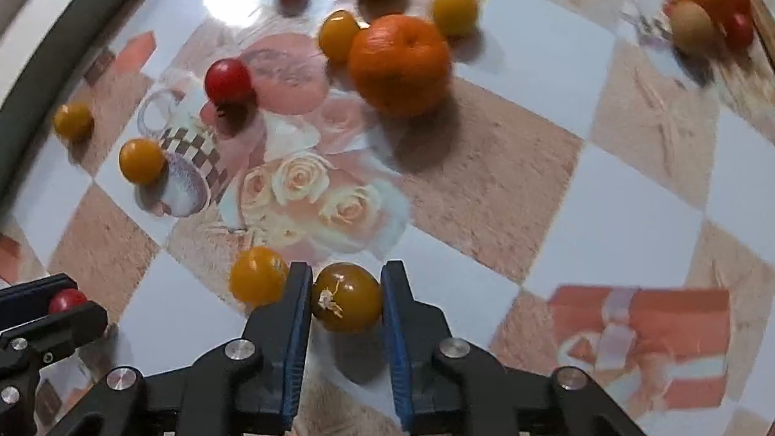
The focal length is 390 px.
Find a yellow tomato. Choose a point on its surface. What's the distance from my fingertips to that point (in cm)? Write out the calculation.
Where the fingertips would meet: pixel (347, 284), depth ≈ 12.9 cm
Yellow tomato: pixel (348, 297), depth ≈ 10.7 cm
Ahead = object depth − fingertip depth = 10.7 − 12.9 = -2.2 cm
Right of the fingertips ≈ 0.0 cm
Down from the fingertips ≈ -0.2 cm
Straight-line distance = √(ahead² + right² + down²) = √((-2.2)² + 0.0² + (-0.2)²) = 2.2 cm
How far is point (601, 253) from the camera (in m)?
0.120
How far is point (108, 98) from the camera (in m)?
0.196
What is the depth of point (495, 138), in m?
0.142
